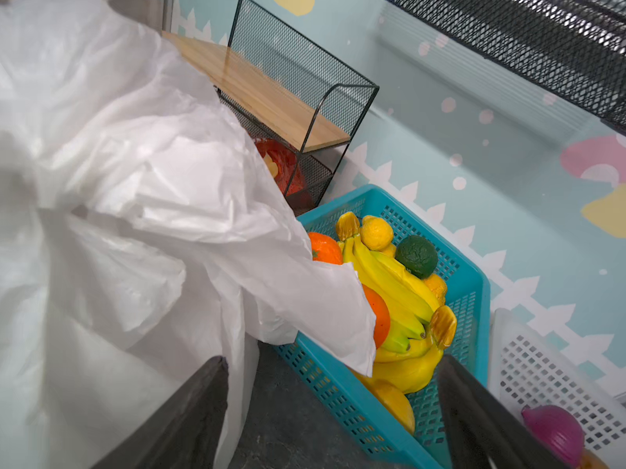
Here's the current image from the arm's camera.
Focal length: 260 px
| closer to camera (pixel (x=415, y=230) vs pixel (x=209, y=126)) | pixel (x=209, y=126) |
| d(pixel (x=443, y=256), pixel (x=541, y=89)) (cm) | 27.2 |
| farther object (pixel (x=382, y=454) | pixel (x=443, y=256)) | pixel (x=443, y=256) |
